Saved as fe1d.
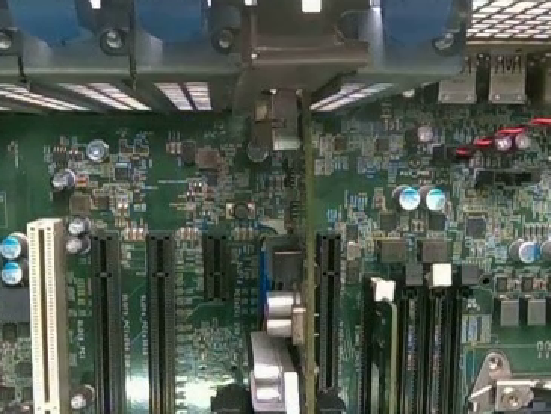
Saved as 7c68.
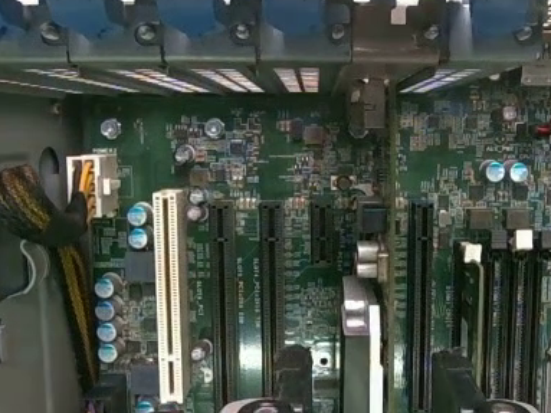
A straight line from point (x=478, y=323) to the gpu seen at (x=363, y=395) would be 5.9 cm long.
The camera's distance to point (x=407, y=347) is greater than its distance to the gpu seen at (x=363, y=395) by 6.5 cm.
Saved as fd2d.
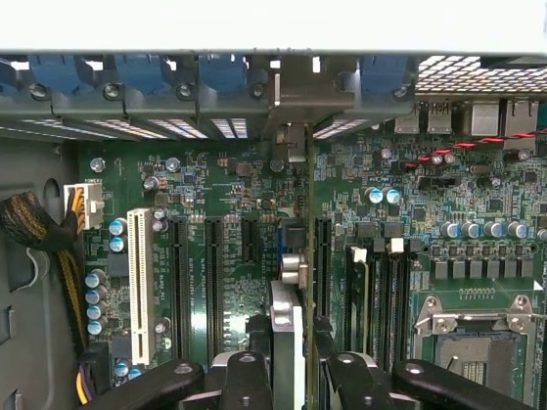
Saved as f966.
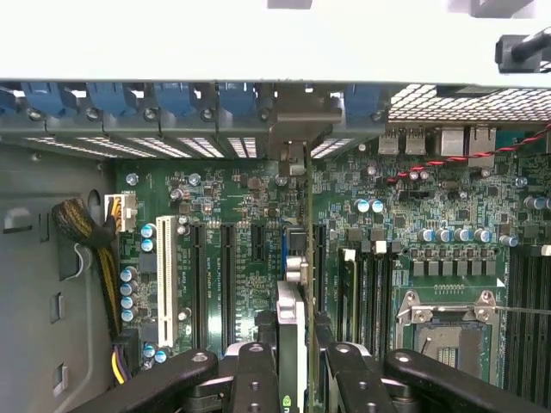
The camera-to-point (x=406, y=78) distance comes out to 8.3 cm.
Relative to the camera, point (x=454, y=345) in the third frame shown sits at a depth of 23.3 cm.
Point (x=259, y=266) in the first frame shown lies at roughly 22.2 cm from the camera.
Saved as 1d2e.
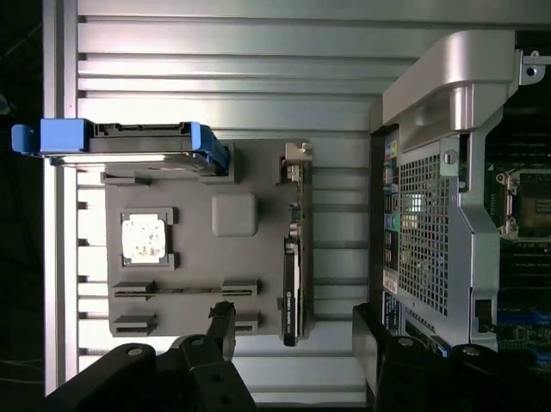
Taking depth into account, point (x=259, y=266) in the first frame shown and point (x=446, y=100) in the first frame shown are 8.9 cm apart.
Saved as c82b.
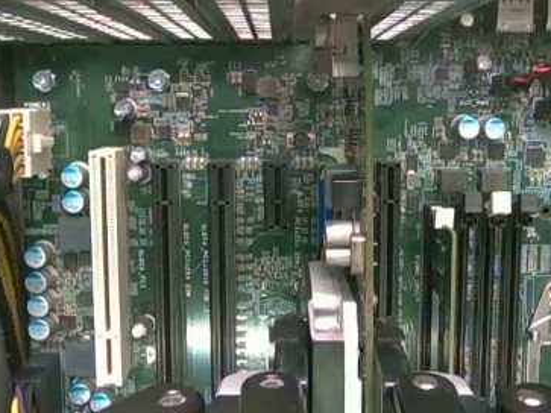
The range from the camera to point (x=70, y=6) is 13.2 cm.
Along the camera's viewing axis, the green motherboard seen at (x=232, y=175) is 22.3 cm out.
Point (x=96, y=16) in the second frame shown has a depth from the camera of 11.4 cm.
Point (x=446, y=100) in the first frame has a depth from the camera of 21.0 cm.
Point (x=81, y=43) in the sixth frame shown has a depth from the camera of 21.7 cm.
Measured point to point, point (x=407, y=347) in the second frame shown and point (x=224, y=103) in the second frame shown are 12.8 cm apart.
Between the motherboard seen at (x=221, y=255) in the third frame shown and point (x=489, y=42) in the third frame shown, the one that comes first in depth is point (x=489, y=42) in the third frame shown.
